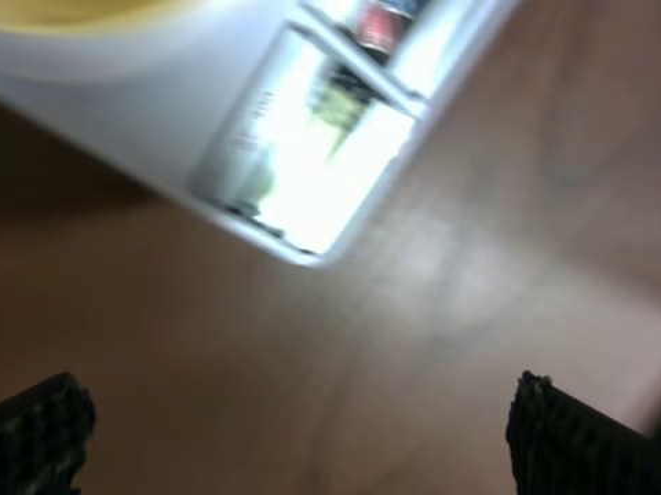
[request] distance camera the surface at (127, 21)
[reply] approx. 12.7 cm
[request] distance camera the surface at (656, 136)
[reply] approx. 22.5 cm
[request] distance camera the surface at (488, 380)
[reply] approx. 24.3 cm
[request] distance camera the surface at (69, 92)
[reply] approx. 13.6 cm
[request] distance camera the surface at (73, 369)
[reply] approx. 18.6 cm
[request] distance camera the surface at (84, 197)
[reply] approx. 16.8 cm
